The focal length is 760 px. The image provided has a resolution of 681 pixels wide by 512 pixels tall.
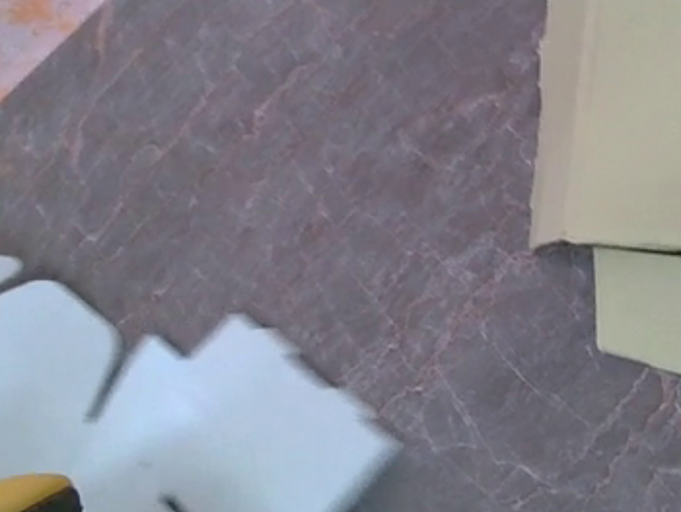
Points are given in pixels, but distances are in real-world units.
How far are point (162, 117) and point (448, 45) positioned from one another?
6.69 inches

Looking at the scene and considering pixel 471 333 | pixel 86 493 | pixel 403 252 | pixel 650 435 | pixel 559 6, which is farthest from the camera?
pixel 86 493

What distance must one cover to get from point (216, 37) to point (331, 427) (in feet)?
0.691

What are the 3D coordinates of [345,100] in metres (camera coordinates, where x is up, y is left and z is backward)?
(0.067, -0.003, -0.329)

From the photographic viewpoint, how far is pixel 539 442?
0.242 m

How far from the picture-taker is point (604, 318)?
0.231 m

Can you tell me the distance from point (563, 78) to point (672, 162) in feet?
0.161

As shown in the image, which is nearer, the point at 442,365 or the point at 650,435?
the point at 650,435

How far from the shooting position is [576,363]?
24.0 cm

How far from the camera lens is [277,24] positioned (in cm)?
36.9

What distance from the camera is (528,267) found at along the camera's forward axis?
0.846ft

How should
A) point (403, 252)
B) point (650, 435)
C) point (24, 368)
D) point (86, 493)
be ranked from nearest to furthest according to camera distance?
point (650, 435) → point (403, 252) → point (86, 493) → point (24, 368)

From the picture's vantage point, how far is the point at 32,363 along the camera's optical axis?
0.396 meters

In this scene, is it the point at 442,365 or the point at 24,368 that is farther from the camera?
the point at 24,368

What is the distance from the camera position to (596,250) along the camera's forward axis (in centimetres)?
22.9

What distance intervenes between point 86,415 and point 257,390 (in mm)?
106

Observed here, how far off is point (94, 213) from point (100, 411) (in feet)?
0.350

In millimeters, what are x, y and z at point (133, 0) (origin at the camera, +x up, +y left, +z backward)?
(147, 118, -450)

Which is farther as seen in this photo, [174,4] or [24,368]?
[174,4]

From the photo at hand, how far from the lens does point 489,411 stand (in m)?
0.255

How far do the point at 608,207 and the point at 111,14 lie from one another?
348 mm

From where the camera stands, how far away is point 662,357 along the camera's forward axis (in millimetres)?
217

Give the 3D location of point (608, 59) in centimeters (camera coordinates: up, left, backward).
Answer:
(6.0, -8.2, -22.3)
